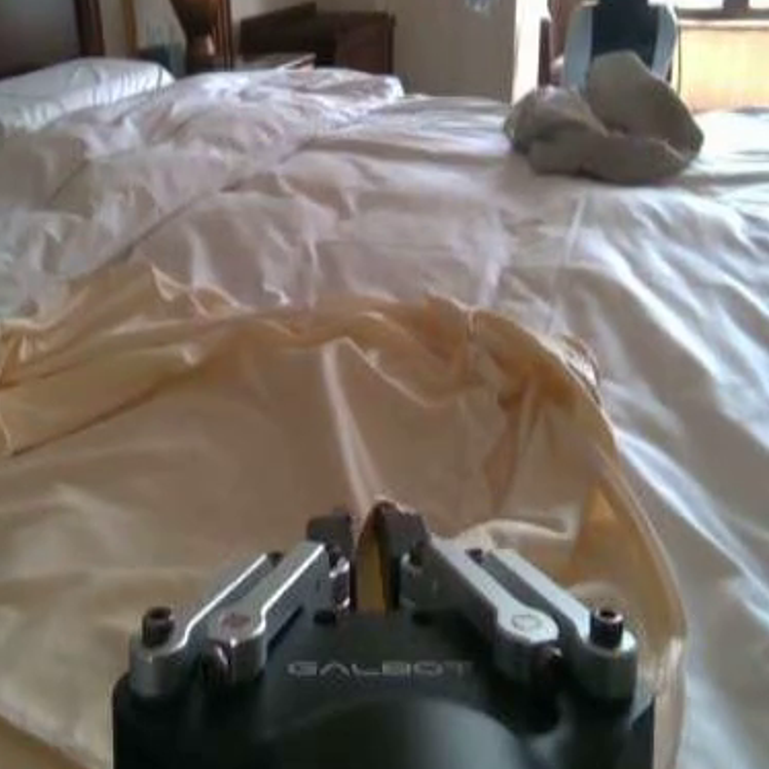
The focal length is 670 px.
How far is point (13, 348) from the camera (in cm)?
73.6
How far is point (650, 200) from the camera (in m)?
1.03
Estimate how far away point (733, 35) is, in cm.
384.7
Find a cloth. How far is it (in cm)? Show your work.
Location: (574, 132)
Edges: (534, 169), (675, 97)
Apparent size = √((675 - 534)² + (169 - 97)²) = 158 px
Actual size ≈ 28.2 cm
Depth = focal length · actual size / apparent size = 670 · 28.2 / 158 = 119.6 cm
